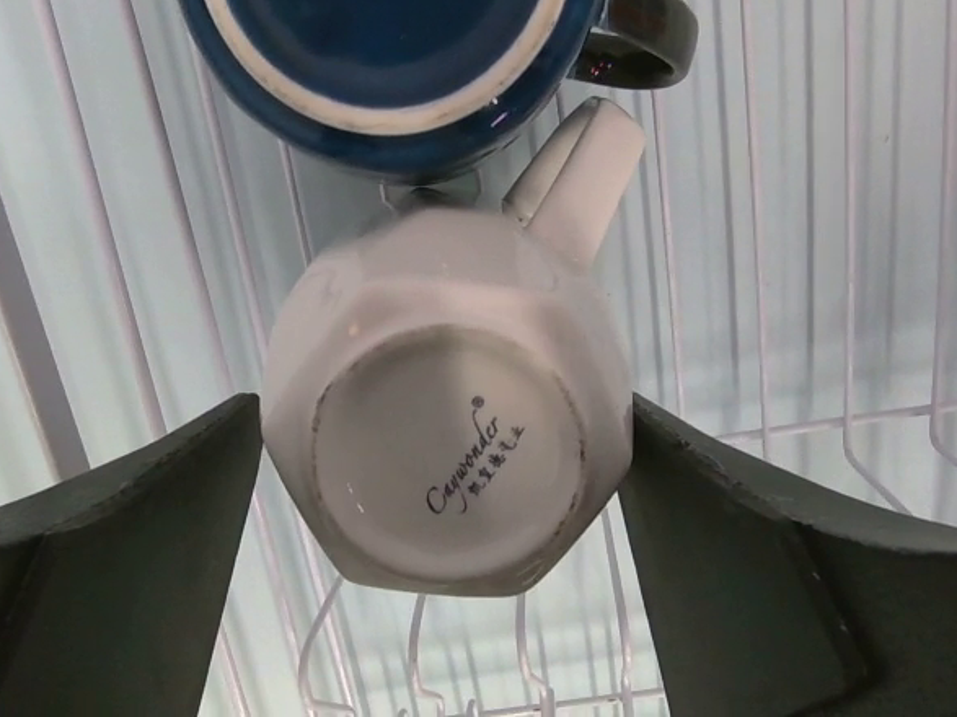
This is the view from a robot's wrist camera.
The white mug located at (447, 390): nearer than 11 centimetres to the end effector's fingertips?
yes
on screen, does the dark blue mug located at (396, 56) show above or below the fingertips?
above
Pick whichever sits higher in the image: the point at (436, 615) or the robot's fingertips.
the robot's fingertips
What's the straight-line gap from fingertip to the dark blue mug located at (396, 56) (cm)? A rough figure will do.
8 centimetres
